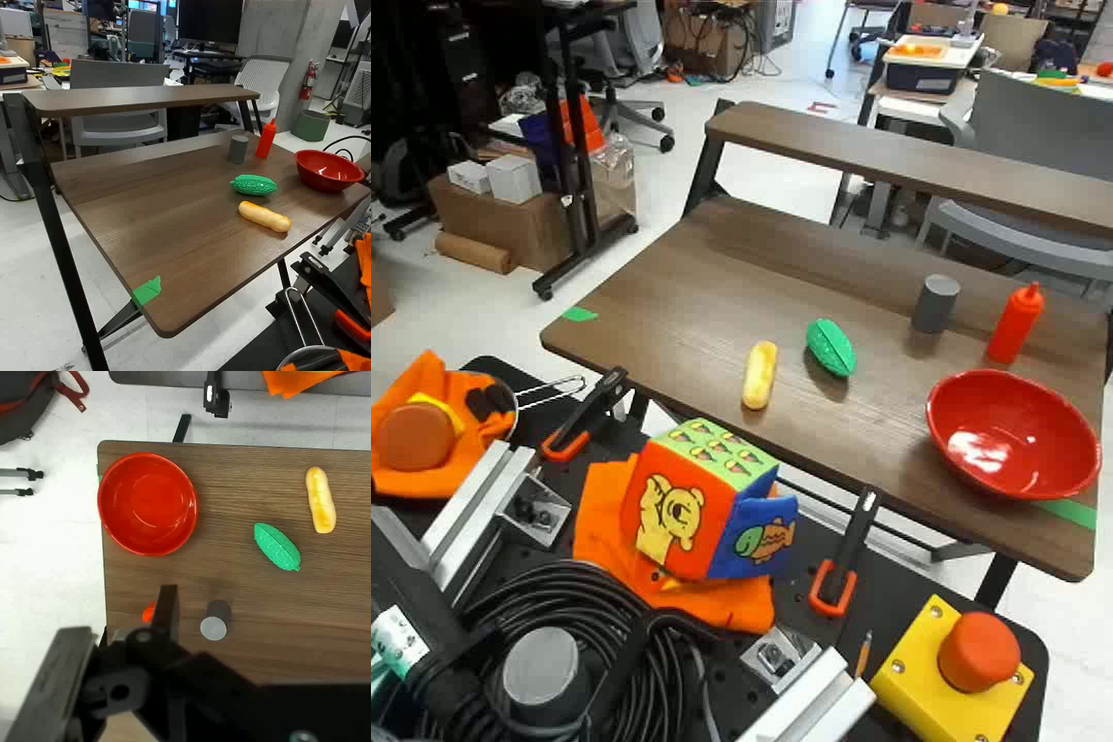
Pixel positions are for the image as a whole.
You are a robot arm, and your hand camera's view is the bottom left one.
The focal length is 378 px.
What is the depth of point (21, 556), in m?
1.496
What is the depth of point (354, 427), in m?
1.156
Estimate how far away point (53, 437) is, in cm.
132.6
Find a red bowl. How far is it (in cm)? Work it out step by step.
Position in the image: (148, 504)
Endpoints: (147, 453), (147, 556)
Size in pixels = 556 - 453 = 103 px
Actual size ≈ 16.2 cm
Depth = focal length × actual size / size in pixels = 378 × 16.2 / 103 = 59.5 cm
